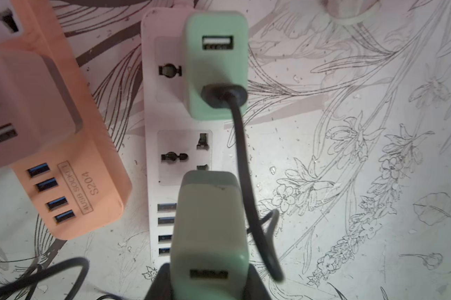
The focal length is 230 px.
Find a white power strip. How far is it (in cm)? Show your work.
Pixel: (178, 134)
Edge pixels: (145, 138), (220, 135)
Size in the image = √((220 − 145)² + (138 − 135)²) = 75 px
True size ≈ 4.6 cm
Distance = focal length × true size ÷ size in the image = 230 × 4.6 ÷ 75 = 14.1 cm
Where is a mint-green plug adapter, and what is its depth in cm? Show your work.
Pixel: (216, 49)
Edge pixels: (183, 65), (247, 65)
Size in the image = 247 − 183 = 64 px
True size ≈ 2.6 cm
Distance = focal length × true size ÷ size in the image = 230 × 2.6 ÷ 64 = 9.3 cm
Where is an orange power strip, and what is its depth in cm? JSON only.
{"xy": [74, 178], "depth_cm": 14.1}
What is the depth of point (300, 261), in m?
0.220
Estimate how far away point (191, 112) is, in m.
0.097
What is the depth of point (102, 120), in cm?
16.3
